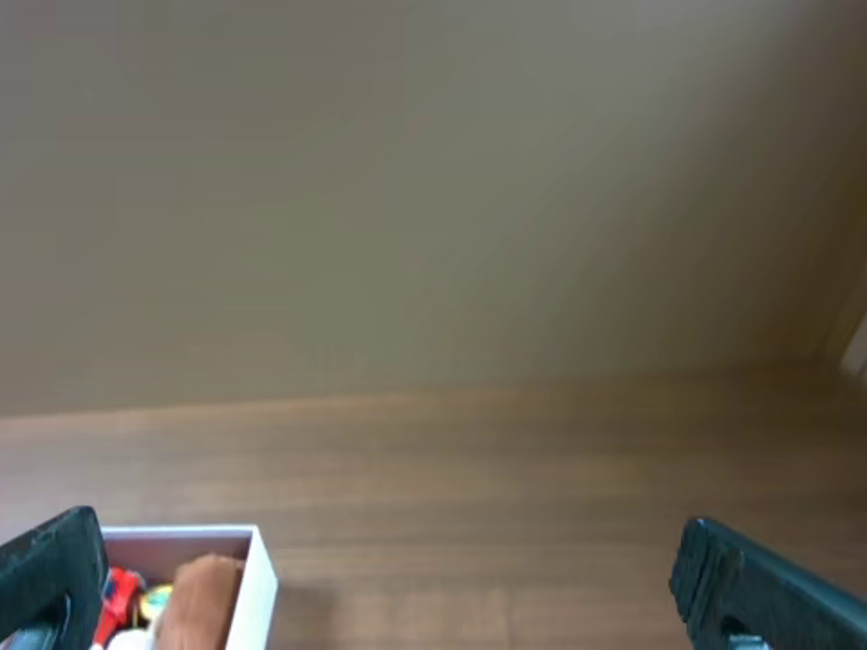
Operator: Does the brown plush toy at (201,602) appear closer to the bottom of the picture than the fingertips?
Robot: Yes.
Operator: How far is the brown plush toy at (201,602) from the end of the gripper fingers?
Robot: 439 mm.
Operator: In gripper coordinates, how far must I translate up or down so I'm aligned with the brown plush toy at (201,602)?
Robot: Down by 321 mm.
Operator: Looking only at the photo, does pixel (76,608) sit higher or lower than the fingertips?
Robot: Lower.
